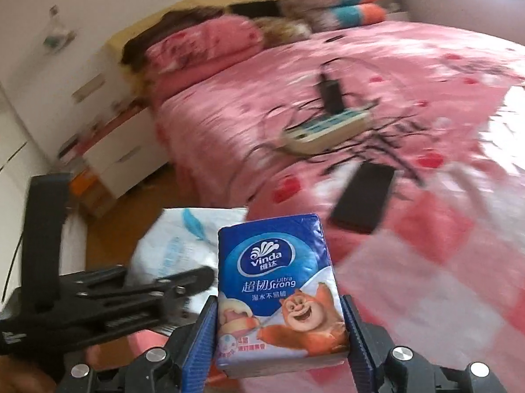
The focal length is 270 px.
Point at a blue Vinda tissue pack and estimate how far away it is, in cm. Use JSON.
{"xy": [279, 291], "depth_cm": 10.6}
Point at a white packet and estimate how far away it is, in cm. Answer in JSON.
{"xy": [175, 246], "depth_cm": 21.8}
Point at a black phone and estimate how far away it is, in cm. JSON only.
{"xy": [365, 198], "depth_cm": 34.4}
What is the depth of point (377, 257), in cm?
18.4
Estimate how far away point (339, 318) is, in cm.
9.9
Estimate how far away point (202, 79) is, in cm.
124.4
